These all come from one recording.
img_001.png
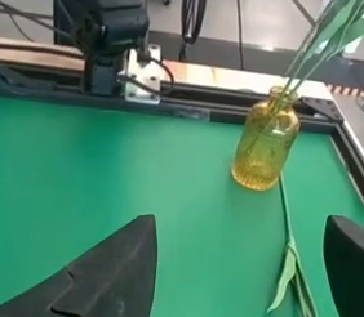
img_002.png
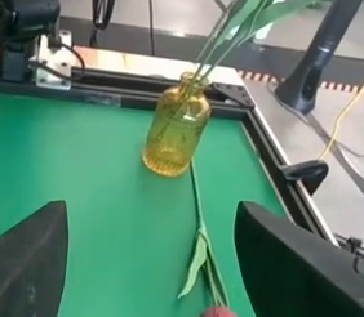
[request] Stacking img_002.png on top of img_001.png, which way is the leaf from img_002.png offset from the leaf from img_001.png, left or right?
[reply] left
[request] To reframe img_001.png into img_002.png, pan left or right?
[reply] right
